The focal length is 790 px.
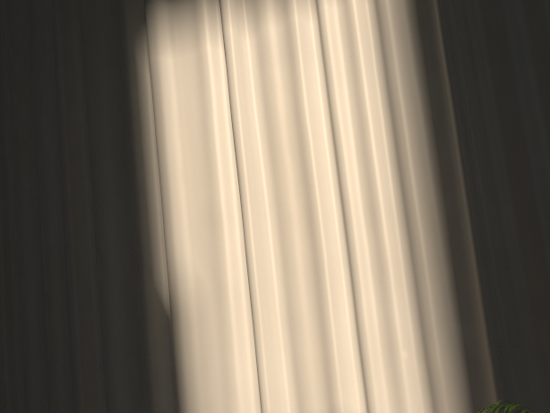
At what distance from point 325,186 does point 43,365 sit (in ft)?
7.71

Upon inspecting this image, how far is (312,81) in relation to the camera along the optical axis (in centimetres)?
503

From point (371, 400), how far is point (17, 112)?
341 centimetres

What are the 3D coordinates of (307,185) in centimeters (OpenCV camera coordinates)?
(20, -12, 485)

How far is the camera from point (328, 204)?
15.8 ft

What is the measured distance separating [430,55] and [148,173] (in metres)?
2.01

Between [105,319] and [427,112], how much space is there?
2455 mm

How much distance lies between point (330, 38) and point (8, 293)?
2.85 meters

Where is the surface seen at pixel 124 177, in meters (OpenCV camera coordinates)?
(-1.02, -0.18, 5.48)

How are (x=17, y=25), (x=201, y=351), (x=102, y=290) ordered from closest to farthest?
(x=201, y=351) < (x=102, y=290) < (x=17, y=25)

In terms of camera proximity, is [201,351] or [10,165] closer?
[201,351]

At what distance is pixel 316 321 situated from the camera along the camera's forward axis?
464 cm

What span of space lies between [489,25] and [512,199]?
3.38ft

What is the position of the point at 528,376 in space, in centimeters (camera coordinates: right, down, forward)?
(135, 90, 404)

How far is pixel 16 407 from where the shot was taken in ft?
17.9

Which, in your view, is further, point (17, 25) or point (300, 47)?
point (17, 25)

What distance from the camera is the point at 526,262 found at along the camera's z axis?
4197 millimetres

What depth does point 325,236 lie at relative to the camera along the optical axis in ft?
15.5

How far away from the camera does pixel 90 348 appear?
5310 millimetres

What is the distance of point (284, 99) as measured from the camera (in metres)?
5.07

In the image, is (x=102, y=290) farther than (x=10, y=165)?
No

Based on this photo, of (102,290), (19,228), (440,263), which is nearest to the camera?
(440,263)

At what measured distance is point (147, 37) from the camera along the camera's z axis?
5590 mm
